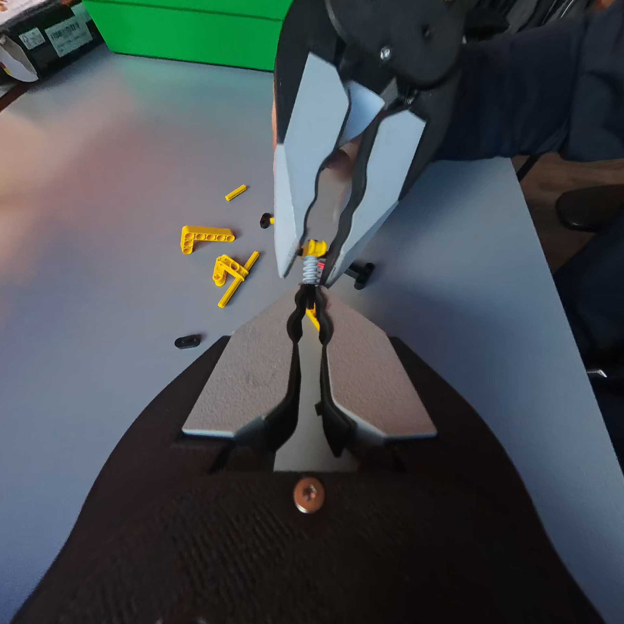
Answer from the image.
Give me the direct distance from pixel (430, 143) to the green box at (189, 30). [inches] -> The distance is about 15.6 inches.
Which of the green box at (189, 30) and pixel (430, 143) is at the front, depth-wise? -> Pixel (430, 143), it seems.
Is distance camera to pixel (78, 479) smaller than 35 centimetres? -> yes
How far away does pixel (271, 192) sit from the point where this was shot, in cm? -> 25.3 centimetres.
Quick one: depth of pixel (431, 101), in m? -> I'd say 0.136 metres.
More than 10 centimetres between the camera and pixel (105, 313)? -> yes
